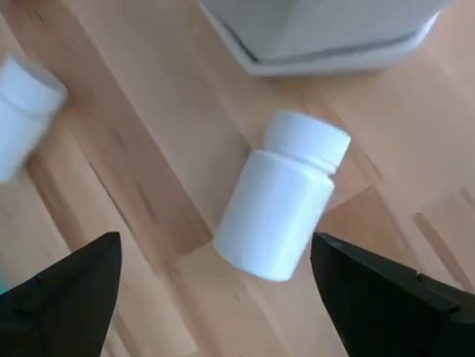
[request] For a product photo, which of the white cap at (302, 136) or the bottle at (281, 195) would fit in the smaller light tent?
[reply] the white cap
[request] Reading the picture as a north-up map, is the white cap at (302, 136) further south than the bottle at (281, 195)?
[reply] no
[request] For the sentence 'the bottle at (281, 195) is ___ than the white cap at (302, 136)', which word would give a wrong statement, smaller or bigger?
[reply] smaller
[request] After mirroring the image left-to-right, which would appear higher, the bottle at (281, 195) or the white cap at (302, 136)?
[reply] the white cap
